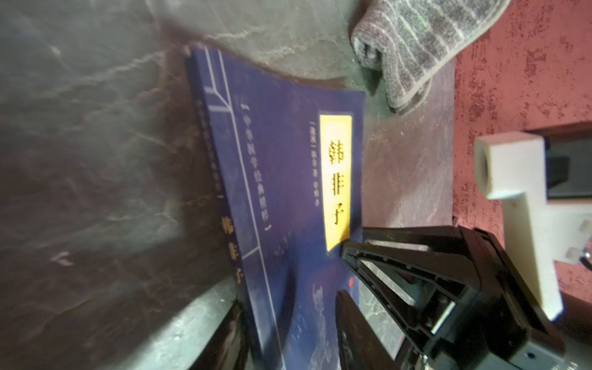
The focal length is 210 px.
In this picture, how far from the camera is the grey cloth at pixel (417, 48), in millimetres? 175 mm
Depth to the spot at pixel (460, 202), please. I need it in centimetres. 52.4 cm
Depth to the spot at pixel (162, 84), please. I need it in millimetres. 86 mm
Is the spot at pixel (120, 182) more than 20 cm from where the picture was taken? no
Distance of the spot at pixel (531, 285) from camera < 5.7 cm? no
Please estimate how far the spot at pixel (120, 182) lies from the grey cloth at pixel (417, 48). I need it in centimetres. 22.2 cm
